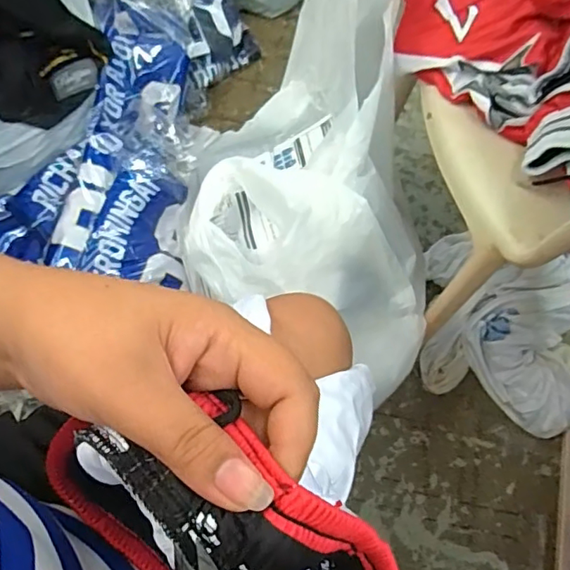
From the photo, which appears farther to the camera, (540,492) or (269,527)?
(540,492)

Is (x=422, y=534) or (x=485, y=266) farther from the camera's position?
(x=422, y=534)

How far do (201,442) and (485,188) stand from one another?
1.979ft

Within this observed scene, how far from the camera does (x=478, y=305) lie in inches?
42.12

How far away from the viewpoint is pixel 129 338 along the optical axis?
18.2 centimetres

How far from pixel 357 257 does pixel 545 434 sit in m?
0.546

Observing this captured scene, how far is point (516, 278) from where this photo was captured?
106.0 cm

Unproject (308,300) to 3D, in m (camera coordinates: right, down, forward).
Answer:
(0.022, 0.022, 0.536)

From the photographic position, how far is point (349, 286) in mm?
731

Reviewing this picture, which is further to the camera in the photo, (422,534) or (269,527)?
(422,534)

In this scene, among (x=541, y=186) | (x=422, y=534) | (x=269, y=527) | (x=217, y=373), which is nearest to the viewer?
(x=269, y=527)

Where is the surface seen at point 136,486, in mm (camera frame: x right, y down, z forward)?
(-52, 72, 180)

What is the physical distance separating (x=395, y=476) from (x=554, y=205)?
0.529 meters

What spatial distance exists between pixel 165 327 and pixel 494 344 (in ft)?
2.920

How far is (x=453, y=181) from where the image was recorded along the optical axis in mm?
721

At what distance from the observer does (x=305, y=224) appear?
69.6 centimetres

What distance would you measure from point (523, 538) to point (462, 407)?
0.825 feet

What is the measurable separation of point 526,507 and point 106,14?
120.4cm

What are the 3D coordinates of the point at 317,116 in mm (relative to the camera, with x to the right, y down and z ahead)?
(42, -210, 794)

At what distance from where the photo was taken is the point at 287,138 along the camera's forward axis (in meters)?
0.811

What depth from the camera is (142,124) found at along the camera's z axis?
3.638ft

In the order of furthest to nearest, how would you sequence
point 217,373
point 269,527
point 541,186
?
point 541,186 > point 217,373 > point 269,527

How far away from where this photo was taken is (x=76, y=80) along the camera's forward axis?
1.038 meters
